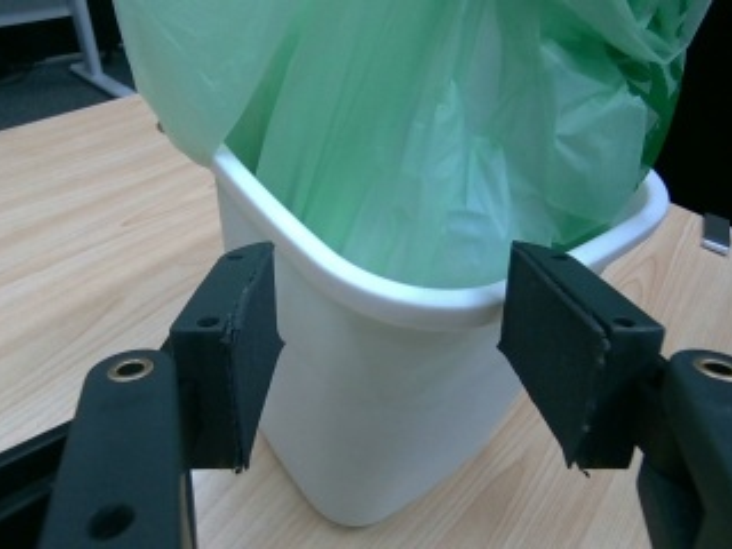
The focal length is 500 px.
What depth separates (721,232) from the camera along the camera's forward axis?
1.454 feet

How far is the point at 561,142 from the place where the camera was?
13.9 centimetres

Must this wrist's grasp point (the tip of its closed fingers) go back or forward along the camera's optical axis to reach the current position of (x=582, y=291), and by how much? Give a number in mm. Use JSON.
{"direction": "back", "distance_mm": 28}

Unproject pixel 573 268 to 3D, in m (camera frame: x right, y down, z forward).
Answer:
(0.039, -0.001, 0.094)

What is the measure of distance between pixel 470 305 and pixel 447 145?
5.7 cm

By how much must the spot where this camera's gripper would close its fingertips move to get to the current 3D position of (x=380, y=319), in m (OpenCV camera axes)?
(-0.003, 0.002, -0.005)

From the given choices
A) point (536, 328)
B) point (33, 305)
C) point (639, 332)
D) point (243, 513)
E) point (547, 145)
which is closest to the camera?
point (639, 332)

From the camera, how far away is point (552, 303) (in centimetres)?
8.9

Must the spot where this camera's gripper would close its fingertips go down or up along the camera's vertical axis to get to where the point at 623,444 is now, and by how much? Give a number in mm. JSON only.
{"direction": "down", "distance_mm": 19}

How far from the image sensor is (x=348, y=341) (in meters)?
0.136

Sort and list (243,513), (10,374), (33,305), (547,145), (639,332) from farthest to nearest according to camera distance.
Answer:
(33,305) > (10,374) > (243,513) > (547,145) > (639,332)

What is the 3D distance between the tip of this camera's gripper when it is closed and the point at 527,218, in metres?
0.057

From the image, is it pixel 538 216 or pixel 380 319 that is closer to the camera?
pixel 380 319

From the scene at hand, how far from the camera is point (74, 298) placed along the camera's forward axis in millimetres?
292

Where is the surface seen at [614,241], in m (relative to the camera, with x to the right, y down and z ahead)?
(0.074, -0.010, 0.150)

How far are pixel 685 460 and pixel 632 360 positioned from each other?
0.048 feet

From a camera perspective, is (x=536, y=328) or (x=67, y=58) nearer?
(x=536, y=328)

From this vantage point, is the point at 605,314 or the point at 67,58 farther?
the point at 67,58

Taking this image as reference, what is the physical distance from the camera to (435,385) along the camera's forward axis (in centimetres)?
15.6

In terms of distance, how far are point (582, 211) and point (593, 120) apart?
0.085 feet

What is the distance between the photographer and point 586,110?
136 mm

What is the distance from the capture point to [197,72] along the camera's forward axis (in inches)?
5.95

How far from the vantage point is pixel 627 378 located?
76 mm

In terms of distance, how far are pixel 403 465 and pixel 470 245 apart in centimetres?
9.3

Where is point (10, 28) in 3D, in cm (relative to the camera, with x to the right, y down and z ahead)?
(-134.9, -93.3, 183.1)

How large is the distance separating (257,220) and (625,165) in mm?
108
